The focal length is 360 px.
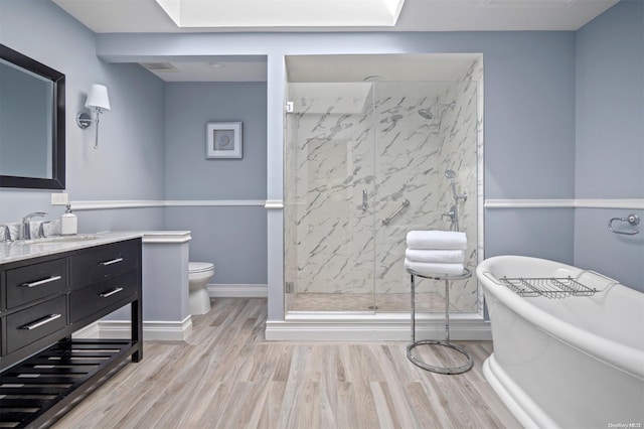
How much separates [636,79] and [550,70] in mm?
623

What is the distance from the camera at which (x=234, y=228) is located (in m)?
3.98

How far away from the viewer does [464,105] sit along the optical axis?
293 cm

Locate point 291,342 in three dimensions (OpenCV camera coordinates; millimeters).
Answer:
(-231, 967, 2721)

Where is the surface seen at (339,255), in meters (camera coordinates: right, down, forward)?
(0.16, 0.37, 3.24)

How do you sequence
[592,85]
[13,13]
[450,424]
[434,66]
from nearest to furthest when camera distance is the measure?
[450,424]
[13,13]
[592,85]
[434,66]

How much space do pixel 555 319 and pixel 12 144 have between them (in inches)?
111

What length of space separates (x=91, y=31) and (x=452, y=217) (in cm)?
312

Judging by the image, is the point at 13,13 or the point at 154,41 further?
the point at 154,41

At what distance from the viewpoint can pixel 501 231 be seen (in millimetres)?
2768

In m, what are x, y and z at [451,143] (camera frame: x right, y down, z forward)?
(1.08, -0.59, 3.02)

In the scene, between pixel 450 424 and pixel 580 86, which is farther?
pixel 580 86

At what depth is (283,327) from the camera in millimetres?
2764

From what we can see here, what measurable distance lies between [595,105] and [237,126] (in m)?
3.15

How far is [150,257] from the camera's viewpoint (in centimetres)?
269

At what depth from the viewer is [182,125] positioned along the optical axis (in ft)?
12.9

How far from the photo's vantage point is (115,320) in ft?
9.12

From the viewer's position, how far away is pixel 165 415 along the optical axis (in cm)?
179

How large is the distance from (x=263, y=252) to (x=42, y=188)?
2.14 metres

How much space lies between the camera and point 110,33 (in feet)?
9.01

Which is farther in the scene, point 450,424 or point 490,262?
point 490,262

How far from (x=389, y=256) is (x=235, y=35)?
2.14m

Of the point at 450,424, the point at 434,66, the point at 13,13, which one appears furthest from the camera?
the point at 434,66
